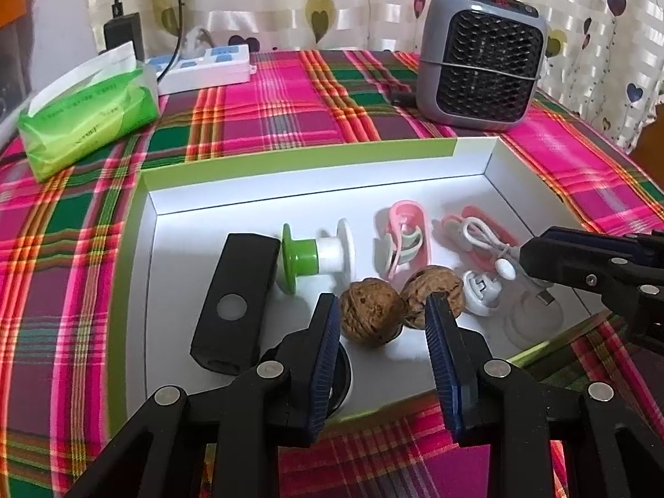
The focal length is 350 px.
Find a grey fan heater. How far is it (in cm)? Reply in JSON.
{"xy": [481, 68], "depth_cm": 27.7}
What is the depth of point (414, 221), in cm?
19.2
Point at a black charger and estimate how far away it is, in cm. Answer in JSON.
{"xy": [122, 28], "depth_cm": 25.6}
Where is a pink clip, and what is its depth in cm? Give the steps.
Position in the image: (404, 237)
Edge pixels: (387, 240), (428, 238)
Size in the image = √((428 - 387)² + (240 - 238)²) = 41 px
Actual size ≈ 2.3 cm
Distance = focal length × actual size / size in the image = 350 × 2.3 / 41 = 19.6 cm
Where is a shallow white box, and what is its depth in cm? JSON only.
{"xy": [325, 181], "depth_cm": 21.4}
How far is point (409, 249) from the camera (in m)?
0.179
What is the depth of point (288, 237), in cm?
15.0
